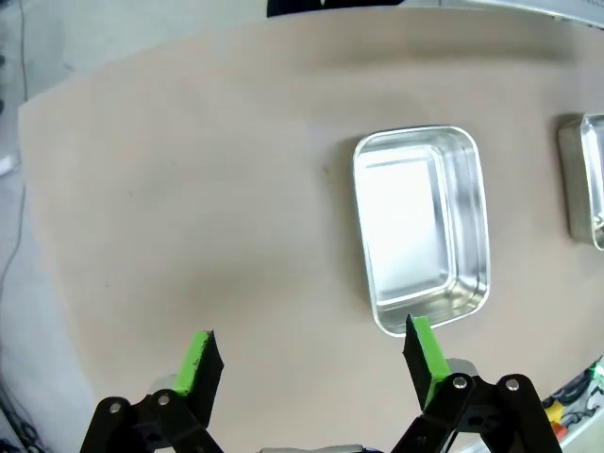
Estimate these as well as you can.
The distance from the camera to point (218, 76) is thirty-one centimetres.
Checking point (516, 155) against point (103, 229), the one with less depth is point (103, 229).
The depth at point (426, 267) is thirty-six centimetres.
Point (160, 215) is at a depth of thirty-one centimetres.
